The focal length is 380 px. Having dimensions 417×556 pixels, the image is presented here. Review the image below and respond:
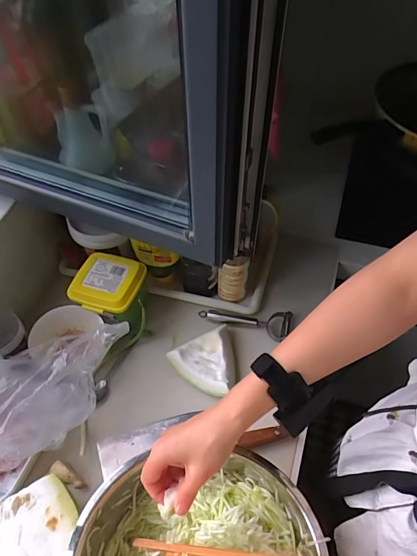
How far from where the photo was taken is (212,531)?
41.1 cm

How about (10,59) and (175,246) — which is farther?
(10,59)

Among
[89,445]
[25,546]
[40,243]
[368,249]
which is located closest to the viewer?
[25,546]

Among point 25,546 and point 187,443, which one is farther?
point 25,546

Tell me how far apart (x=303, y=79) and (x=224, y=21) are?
0.790 meters

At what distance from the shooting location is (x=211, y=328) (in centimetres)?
72.5

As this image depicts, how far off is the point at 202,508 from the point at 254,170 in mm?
427

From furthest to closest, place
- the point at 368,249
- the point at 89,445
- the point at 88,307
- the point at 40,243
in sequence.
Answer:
the point at 368,249, the point at 40,243, the point at 88,307, the point at 89,445

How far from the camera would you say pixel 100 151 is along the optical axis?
651 millimetres

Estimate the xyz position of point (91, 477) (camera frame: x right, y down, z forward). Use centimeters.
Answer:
(-19.1, 32.3, 55.6)

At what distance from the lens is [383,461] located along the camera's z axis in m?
0.397

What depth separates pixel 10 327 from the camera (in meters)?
0.604

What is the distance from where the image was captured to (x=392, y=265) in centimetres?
34.5

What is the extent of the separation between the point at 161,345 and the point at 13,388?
0.936 feet

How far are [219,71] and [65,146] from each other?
1.126 ft

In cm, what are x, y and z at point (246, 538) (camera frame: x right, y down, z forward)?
(4.5, 30.8, 39.2)

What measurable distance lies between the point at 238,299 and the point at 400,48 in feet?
2.253

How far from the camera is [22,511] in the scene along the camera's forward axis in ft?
1.343

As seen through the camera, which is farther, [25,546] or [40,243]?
[40,243]

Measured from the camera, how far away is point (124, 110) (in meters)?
0.906

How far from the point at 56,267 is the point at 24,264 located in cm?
6.1

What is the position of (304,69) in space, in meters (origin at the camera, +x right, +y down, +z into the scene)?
(0.222, -0.460, 1.021)

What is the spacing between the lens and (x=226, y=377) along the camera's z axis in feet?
1.988
